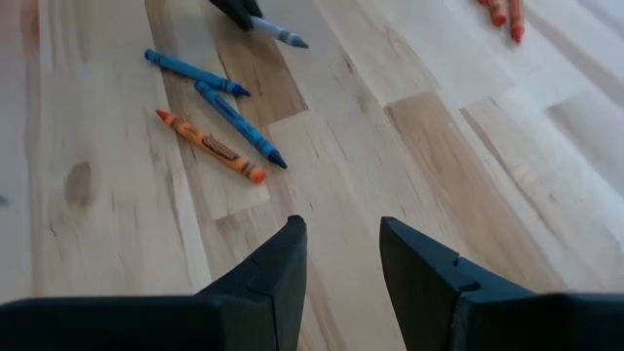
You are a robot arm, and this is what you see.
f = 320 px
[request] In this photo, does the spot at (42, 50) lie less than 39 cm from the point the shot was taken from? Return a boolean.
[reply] True
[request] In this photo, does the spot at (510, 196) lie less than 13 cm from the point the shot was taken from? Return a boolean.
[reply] False
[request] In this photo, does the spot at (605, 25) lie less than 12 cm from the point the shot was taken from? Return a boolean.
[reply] False
